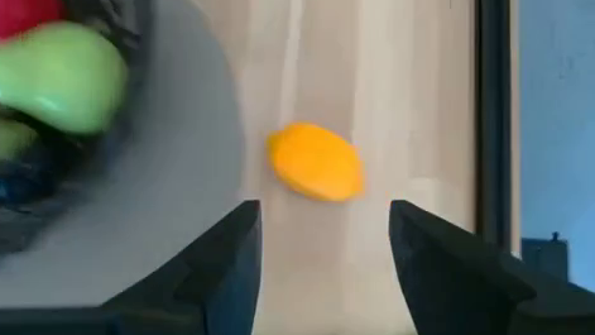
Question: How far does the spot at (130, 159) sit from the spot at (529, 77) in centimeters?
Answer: 117.2

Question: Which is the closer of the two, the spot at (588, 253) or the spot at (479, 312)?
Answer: spot at (479, 312)

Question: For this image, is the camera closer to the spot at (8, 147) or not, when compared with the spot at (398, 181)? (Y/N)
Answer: Y

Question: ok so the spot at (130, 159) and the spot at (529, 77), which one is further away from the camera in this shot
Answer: spot at (529, 77)

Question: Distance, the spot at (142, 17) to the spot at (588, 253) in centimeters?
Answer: 125.5

